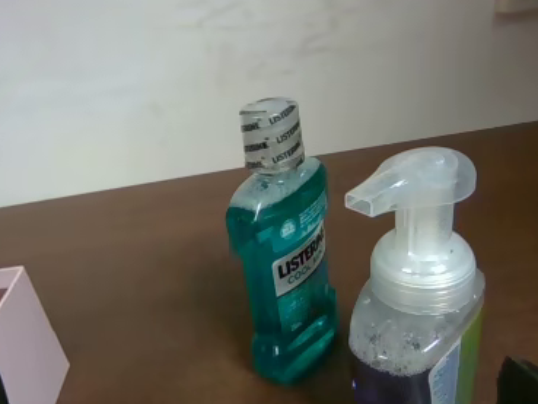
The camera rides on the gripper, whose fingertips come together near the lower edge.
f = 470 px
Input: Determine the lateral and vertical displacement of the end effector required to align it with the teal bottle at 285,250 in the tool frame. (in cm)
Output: Right 2.7 centimetres, down 5.3 centimetres
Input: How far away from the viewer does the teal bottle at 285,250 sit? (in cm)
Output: 26.2 centimetres
